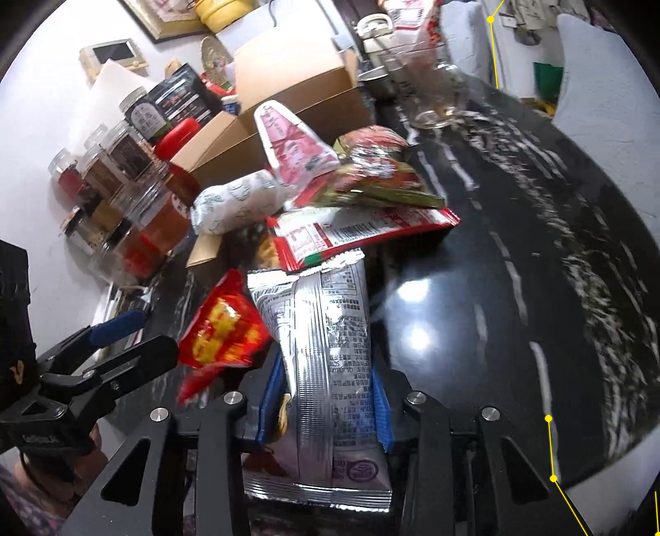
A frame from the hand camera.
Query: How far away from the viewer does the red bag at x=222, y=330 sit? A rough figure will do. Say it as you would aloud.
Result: seventeen centimetres
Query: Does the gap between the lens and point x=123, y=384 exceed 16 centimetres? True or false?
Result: false
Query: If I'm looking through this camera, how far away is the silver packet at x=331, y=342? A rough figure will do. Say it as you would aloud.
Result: ten centimetres
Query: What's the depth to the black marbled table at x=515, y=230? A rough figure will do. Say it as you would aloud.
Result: fifteen centimetres
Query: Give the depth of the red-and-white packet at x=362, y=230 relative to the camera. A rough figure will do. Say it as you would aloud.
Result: fifteen centimetres
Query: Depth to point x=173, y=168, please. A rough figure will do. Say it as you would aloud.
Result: thirty-six centimetres
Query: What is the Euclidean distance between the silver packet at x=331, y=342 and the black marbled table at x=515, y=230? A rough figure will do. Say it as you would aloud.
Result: sixteen centimetres
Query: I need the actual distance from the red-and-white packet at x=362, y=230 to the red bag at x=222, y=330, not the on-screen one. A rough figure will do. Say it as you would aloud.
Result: twelve centimetres
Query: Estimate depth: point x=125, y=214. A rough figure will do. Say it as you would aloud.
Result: thirty-one centimetres
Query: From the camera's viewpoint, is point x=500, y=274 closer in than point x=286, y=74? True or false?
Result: true
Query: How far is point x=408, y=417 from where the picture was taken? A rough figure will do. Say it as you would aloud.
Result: seven centimetres
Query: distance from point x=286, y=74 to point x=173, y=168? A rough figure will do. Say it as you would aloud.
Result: twenty-eight centimetres
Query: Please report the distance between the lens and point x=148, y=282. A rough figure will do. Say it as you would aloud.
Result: thirty-seven centimetres
